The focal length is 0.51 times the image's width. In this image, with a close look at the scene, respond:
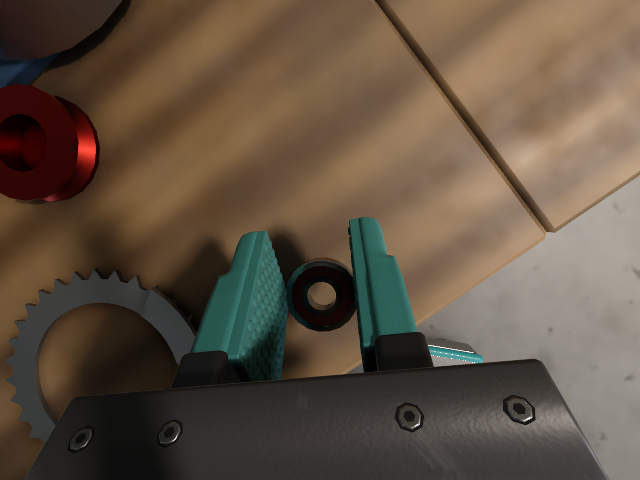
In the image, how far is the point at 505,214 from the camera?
0.172m

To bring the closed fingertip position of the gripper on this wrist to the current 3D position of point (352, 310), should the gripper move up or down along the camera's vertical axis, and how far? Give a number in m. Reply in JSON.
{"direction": "down", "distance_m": 0.020}

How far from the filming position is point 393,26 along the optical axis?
0.172 m

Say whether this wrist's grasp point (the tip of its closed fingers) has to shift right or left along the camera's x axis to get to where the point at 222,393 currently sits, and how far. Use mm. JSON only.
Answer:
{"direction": "left", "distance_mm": 18}

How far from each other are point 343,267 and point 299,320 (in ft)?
0.095

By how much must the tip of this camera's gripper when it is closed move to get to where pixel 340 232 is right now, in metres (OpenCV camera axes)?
(0.013, -0.013, 0.050)

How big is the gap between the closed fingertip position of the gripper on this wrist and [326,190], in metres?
0.061

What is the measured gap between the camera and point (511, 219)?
6.78 inches

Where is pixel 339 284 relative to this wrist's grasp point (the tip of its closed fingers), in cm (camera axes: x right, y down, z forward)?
(1.0, 0.9, 0.4)

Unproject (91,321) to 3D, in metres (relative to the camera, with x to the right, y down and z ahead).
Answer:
(-0.137, 0.049, 0.200)

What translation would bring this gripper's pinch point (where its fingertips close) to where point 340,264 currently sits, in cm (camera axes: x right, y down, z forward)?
(1.0, 0.1, 0.6)

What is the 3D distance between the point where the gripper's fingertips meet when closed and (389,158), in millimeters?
78

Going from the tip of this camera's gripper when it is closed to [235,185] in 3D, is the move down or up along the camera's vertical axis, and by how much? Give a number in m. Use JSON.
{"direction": "up", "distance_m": 0.039}

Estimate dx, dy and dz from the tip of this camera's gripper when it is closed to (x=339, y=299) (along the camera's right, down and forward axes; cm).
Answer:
(1.0, 1.5, 0.5)

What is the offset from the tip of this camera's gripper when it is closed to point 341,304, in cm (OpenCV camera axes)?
(1.0, 1.7, 0.5)

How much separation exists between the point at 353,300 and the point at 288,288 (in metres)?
0.027

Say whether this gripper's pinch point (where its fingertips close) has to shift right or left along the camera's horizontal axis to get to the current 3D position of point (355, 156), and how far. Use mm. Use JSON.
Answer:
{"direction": "right", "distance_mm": 20}

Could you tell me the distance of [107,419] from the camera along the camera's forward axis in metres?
0.065

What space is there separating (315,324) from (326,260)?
0.089 ft

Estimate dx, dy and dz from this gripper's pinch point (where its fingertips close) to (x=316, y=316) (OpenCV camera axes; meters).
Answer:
(0.000, 0.023, 0.007)
